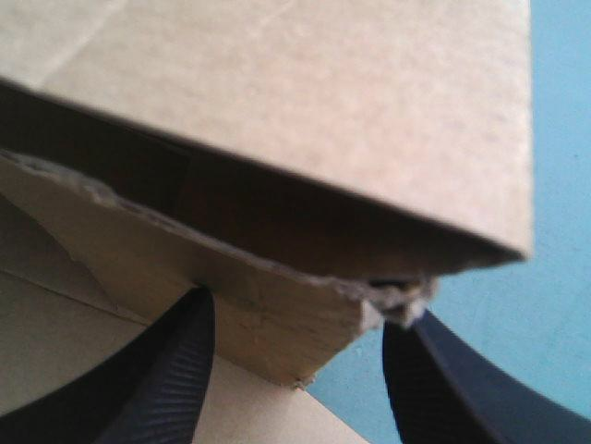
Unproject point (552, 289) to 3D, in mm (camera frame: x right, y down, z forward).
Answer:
(152, 52, 270)

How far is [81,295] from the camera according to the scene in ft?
0.76

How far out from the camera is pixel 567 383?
0.25 meters

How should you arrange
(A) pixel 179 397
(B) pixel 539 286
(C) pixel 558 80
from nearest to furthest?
(A) pixel 179 397, (B) pixel 539 286, (C) pixel 558 80

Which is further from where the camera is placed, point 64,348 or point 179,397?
point 64,348

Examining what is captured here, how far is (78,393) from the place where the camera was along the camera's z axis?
0.07 meters

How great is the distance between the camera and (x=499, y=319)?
0.847ft

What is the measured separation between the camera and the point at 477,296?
10.34 inches

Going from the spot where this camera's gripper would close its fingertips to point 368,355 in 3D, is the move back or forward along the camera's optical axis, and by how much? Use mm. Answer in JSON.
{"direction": "forward", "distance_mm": 117}

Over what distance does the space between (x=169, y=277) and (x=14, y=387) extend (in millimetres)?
140

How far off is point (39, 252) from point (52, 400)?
19.5 cm

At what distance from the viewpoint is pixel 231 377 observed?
22.6cm

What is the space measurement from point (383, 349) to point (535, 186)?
0.23m

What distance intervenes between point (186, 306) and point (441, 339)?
5.6cm

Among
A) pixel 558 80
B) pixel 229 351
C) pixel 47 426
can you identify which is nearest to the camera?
pixel 47 426

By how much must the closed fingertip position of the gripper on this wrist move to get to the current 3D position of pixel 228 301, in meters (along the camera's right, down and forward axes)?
(-0.019, -0.005, 0.001)

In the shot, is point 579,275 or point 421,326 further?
point 579,275

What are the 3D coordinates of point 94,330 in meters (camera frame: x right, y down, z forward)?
(-0.098, 0.064, 0.226)

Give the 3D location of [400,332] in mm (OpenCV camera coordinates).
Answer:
(24, 30, 105)

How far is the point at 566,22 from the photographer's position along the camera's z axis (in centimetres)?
37.5

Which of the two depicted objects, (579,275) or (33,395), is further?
(579,275)

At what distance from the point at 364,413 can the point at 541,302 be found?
124mm

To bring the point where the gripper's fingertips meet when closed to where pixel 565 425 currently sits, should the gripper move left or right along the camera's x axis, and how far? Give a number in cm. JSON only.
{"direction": "right", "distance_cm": 3.7}

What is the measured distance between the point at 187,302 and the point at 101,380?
3.2 centimetres

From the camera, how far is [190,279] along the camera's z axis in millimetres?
123

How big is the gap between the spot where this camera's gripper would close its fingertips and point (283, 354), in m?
0.04

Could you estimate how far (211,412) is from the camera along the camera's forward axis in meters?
0.22
